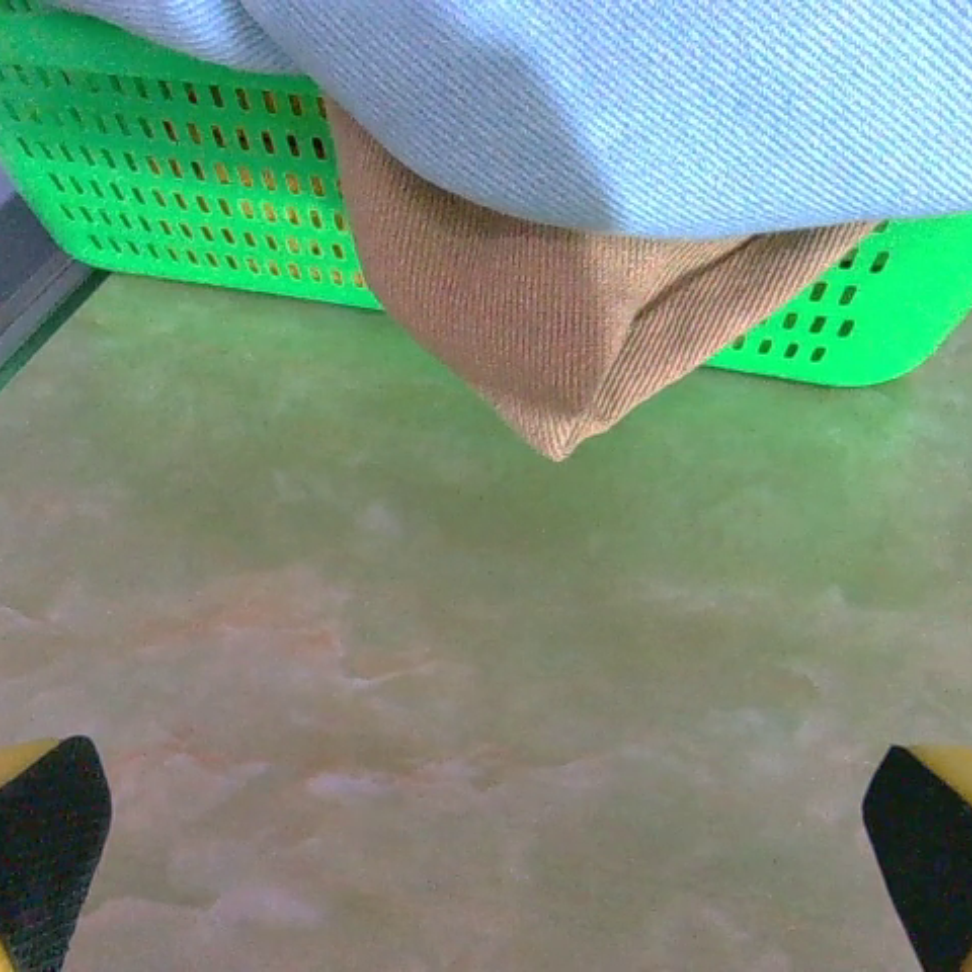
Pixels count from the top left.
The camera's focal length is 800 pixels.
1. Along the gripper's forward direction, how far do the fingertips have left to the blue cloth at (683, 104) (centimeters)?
Still 6.2 centimeters.
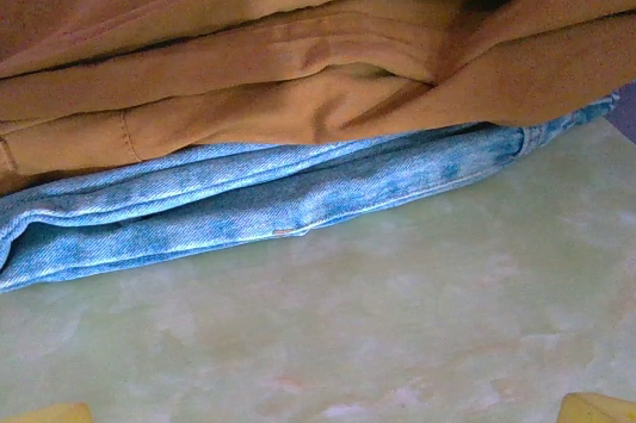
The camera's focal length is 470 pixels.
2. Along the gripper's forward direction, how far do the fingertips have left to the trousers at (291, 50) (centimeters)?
Still 14.2 centimeters.
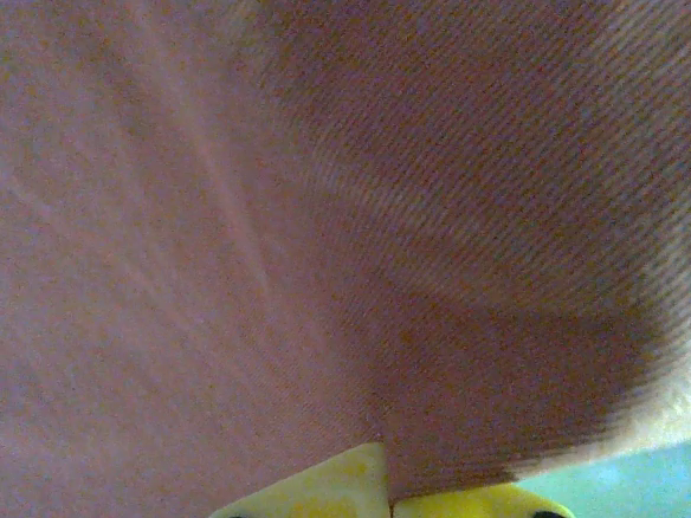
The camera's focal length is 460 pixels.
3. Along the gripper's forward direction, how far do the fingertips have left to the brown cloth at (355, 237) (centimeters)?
Still 1.3 centimeters.
